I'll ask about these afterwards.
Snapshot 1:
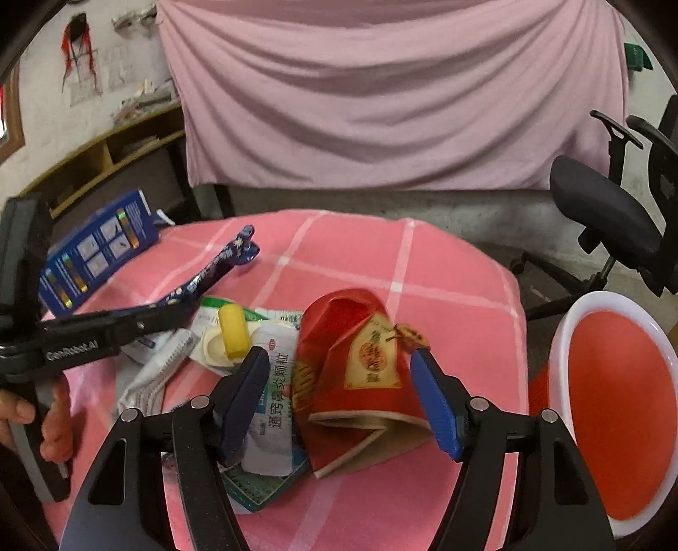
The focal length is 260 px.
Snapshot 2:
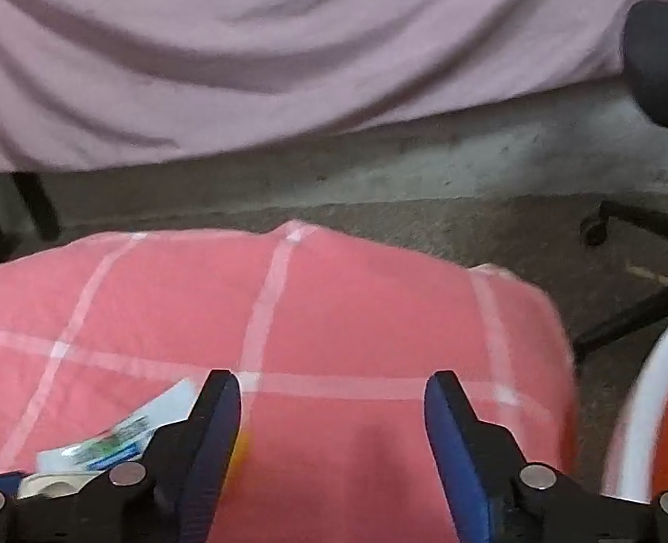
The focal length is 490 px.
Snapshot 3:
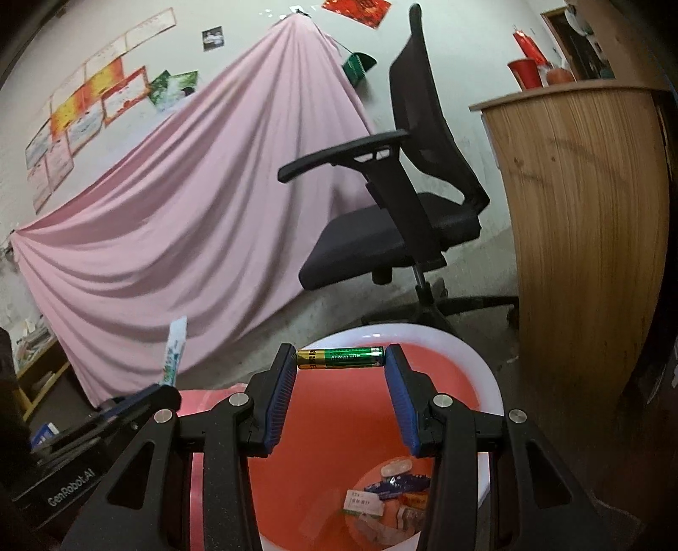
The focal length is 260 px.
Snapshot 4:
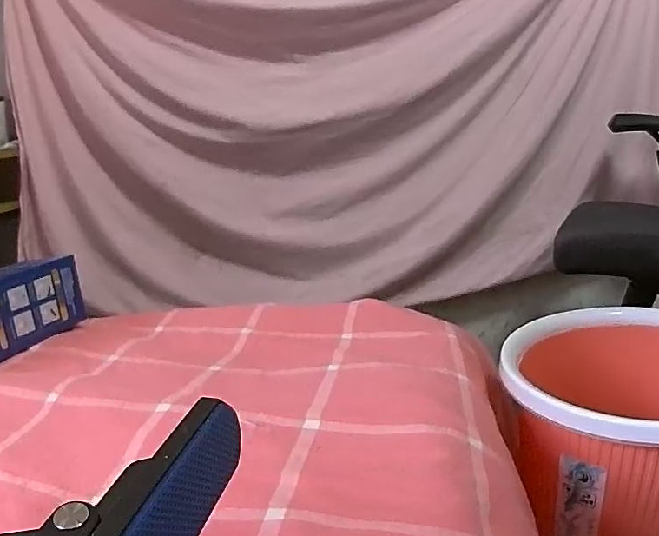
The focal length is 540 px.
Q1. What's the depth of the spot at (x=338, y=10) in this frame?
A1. 117 centimetres

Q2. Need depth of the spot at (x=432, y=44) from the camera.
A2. 117 centimetres

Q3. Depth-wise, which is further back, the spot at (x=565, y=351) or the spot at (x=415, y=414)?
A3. the spot at (x=565, y=351)

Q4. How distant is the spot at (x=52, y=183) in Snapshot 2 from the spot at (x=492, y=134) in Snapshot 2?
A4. 112 centimetres

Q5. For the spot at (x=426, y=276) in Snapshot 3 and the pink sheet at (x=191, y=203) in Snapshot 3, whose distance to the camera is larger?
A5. the spot at (x=426, y=276) in Snapshot 3

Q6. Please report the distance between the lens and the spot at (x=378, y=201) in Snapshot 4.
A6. 126 centimetres

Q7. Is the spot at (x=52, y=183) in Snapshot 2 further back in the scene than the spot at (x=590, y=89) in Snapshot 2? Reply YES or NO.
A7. YES

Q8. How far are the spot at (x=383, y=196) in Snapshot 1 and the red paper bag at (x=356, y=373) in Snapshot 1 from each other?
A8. 101 centimetres

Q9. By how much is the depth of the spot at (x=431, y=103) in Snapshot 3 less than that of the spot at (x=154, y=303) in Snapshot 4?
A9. 94 centimetres

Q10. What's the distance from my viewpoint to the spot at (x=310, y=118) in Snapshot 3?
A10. 88 centimetres

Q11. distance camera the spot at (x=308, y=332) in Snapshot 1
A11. 12 centimetres

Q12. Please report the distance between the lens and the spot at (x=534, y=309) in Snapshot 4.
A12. 134 centimetres

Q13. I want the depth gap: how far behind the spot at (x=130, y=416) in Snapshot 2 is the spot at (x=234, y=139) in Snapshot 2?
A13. 76 centimetres

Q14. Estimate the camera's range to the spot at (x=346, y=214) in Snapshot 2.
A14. 112 centimetres

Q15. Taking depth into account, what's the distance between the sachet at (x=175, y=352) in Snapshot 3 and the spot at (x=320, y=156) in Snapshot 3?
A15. 34 centimetres

